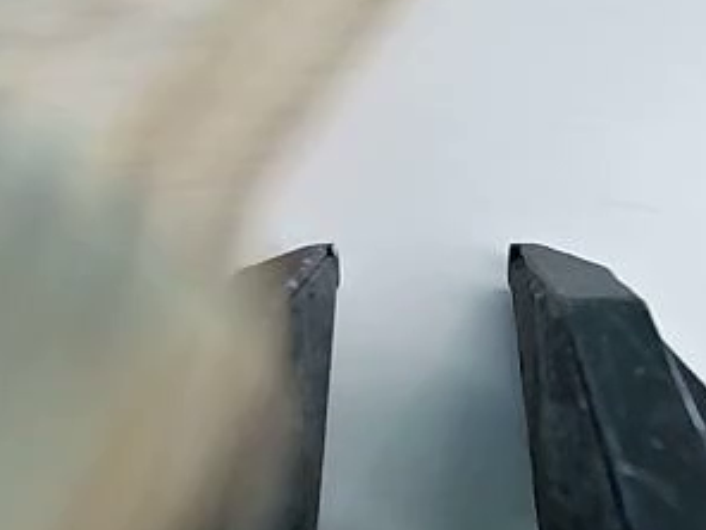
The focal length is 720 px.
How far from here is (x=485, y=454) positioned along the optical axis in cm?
9.0

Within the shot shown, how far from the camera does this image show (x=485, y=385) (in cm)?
9.5

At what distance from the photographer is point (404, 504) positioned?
87mm

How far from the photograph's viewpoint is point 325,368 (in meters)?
0.08

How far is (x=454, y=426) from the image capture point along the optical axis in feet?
0.30

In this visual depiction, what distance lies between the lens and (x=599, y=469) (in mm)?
58

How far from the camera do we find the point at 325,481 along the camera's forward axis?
0.09 metres

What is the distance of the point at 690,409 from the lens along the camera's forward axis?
6.1 cm

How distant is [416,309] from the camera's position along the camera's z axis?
10.0 centimetres
